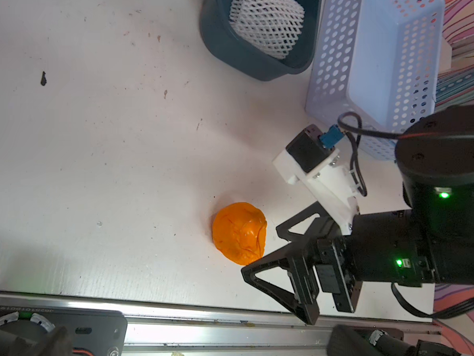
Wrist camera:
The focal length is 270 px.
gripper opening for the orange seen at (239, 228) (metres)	0.067
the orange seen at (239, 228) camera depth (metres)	0.323
